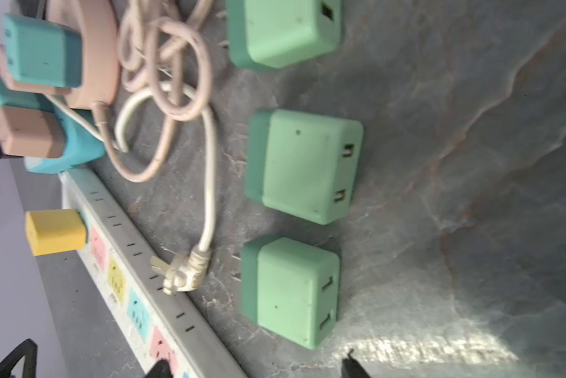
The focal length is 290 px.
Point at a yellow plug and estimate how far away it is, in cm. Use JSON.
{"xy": [56, 229], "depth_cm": 27.5}
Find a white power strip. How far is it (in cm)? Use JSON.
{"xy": [165, 329], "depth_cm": 22.2}
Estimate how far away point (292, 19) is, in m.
0.112
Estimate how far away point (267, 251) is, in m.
0.142
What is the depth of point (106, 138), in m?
0.261
